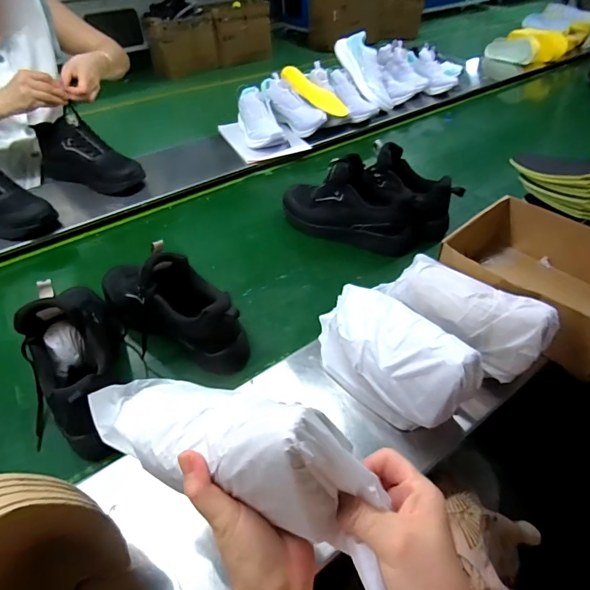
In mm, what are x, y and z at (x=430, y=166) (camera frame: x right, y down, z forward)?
(370, -351, 1063)

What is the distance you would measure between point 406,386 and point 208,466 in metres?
0.27

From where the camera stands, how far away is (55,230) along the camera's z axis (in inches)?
32.39

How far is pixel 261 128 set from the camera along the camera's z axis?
104.2cm

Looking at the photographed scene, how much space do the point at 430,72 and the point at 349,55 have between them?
0.32 meters

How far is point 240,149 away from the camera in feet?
3.37

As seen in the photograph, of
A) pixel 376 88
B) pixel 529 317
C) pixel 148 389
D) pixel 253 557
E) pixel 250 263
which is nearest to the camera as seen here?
pixel 253 557

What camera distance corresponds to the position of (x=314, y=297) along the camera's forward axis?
70.7 cm

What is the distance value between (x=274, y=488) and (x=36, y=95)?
2.940 feet

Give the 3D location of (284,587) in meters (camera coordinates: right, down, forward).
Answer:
(-0.007, 0.197, 0.265)

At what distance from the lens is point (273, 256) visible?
793 mm

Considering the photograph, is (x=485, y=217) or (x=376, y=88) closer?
(x=485, y=217)

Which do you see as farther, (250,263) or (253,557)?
(250,263)

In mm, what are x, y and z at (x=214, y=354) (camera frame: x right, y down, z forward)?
(-120, 89, 584)

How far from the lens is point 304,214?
32.03 inches

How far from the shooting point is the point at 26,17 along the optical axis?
86.1cm

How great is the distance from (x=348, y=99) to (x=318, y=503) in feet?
3.69

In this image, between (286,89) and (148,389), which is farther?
(286,89)

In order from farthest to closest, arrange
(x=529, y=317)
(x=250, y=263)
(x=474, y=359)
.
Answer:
1. (x=250, y=263)
2. (x=529, y=317)
3. (x=474, y=359)

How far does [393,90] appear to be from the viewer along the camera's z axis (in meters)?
1.17

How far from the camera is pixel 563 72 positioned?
1.58 m

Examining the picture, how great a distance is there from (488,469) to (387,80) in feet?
3.70

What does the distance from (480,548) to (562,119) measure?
1.75 metres
